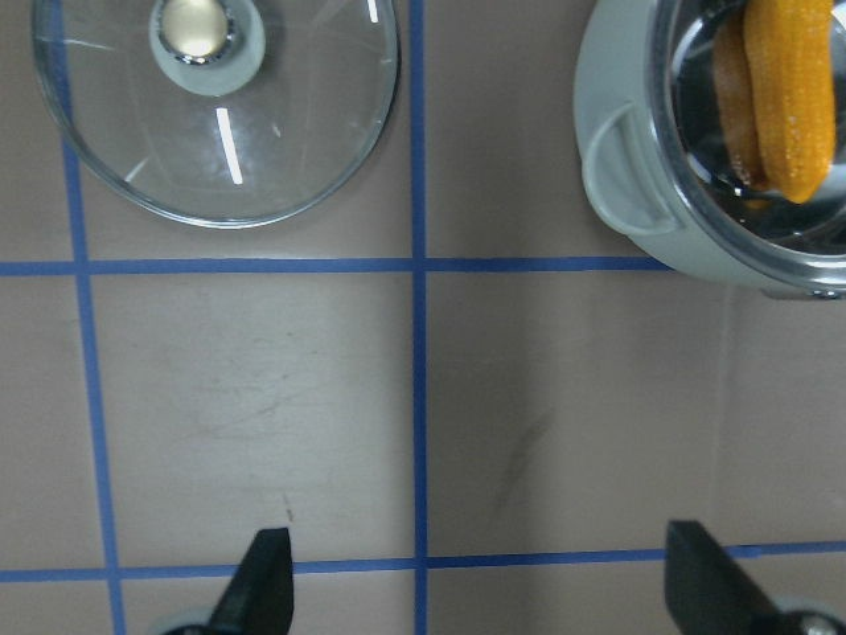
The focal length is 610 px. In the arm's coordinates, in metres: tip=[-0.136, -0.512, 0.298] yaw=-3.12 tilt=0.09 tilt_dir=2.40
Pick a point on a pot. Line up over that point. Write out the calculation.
Pot: pixel (621, 173)
Where the gripper would land: (416, 329)
Error right in the picture ≈ 0.112 m
Error up in the picture ≈ 0.106 m
Picture right, in the arm's axes = (cos(yaw), sin(yaw)) = (cos(-3.12), sin(-3.12)) = (-1.000, -0.022)
Picture up, in the arm's axes = (-sin(yaw), cos(yaw)) = (0.022, -1.000)
Move = error right × picture right + error up × picture up = 0.112 × (-1.000, -0.022) + 0.106 × (0.022, -1.000) = (-0.110, -0.108) m
Target = tip + move = (-0.136, -0.512) + (-0.110, -0.108) = (-0.246, -0.620) m
Length of the move = √((-0.110)² + (-0.108)²) = 0.154 m
Already lined up (within 0.02 m)? 0.154 ≥ 0.02, so no
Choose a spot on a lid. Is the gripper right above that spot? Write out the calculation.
Lid: pixel (266, 147)
Where the gripper would land: (416, 329)
Error right in the picture ≈ -0.103 m
Error up in the picture ≈ 0.132 m
Picture right, in the arm's axes = (cos(yaw), sin(yaw)) = (cos(-3.12), sin(-3.12)) = (-1.000, -0.022)
Picture up, in the arm's axes = (-sin(yaw), cos(yaw)) = (0.022, -1.000)
Move = error right × picture right + error up × picture up = -0.103 × (-1.000, -0.022) + 0.132 × (0.022, -1.000) = (0.106, -0.130) m
Target = tip + move = (-0.136, -0.512) + (0.106, -0.130) = (-0.030, -0.642) m
Length of the move = √(0.106² + (-0.130)²) = 0.168 m
Lined up (within 0.02 m)? 0.168 ≥ 0.02, so no
